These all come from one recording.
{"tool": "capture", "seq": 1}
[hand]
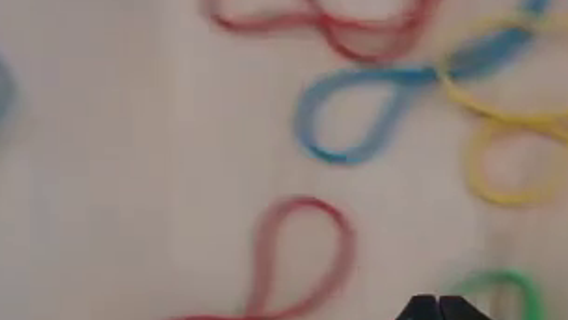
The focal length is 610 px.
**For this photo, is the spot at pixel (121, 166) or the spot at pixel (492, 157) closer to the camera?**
The spot at pixel (492, 157)

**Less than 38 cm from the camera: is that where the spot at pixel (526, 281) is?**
Yes

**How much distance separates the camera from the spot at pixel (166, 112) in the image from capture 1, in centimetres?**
About 20.5 cm

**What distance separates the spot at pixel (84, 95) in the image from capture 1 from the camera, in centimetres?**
About 21.6 cm

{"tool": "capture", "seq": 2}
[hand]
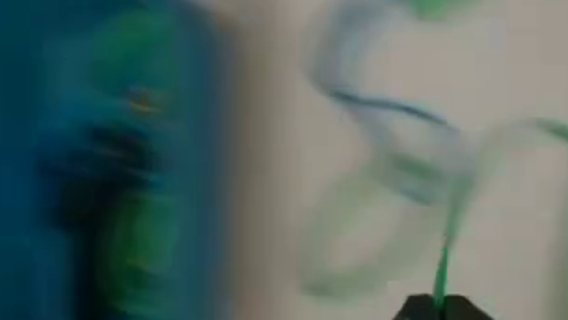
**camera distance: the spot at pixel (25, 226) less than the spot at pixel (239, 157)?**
No

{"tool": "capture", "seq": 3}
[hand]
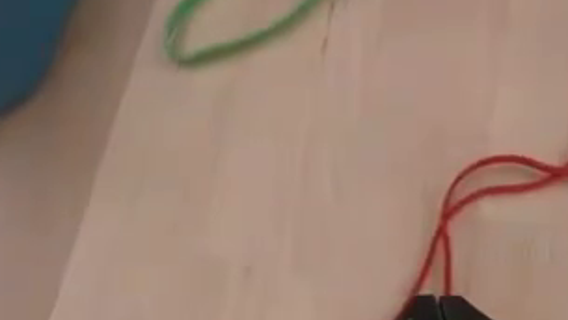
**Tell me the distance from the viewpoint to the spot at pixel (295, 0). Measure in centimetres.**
About 24.7 cm

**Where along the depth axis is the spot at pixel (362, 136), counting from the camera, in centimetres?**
About 21.7 cm

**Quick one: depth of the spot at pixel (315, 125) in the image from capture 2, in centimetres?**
About 27.1 cm

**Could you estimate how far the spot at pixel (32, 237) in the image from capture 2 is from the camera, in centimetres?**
About 34.3 cm

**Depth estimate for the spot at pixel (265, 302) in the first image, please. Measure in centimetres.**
About 17.9 cm

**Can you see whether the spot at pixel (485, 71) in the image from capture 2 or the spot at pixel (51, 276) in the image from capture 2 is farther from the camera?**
The spot at pixel (51, 276) in the image from capture 2

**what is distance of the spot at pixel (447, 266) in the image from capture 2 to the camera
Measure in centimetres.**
About 22.9 cm

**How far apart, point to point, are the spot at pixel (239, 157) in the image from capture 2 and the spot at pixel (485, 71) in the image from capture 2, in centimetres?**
About 12.0 cm

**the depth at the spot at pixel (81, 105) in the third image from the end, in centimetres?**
About 21.5 cm

